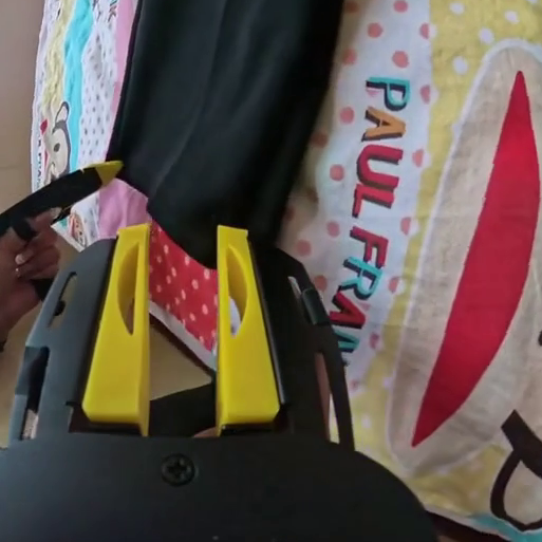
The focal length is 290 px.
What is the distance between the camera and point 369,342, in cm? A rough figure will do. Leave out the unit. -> 16
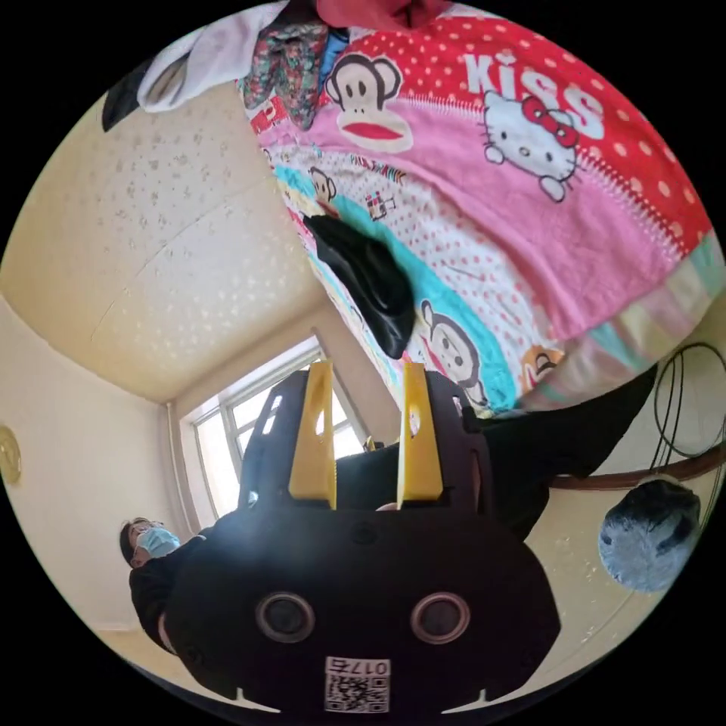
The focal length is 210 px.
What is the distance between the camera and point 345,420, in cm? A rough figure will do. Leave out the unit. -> 182
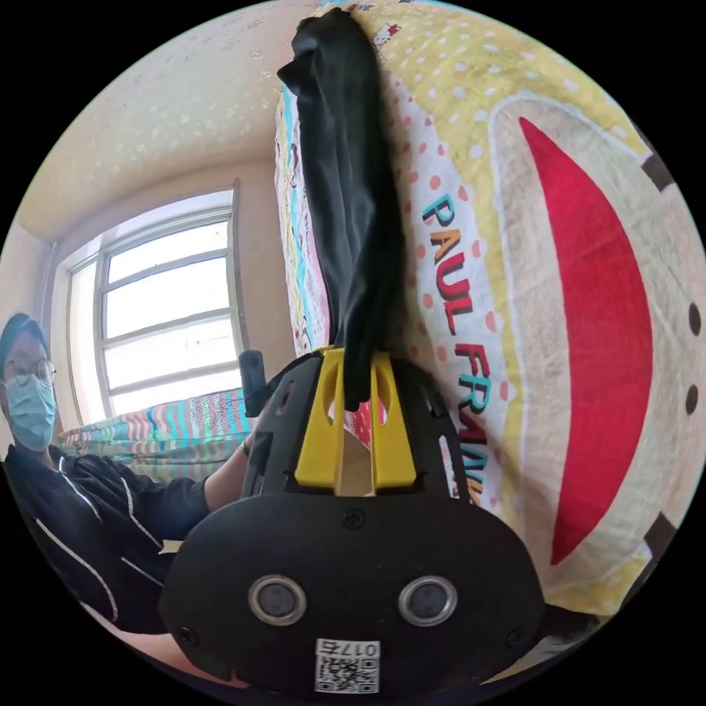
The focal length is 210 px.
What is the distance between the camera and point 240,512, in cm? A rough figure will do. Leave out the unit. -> 4
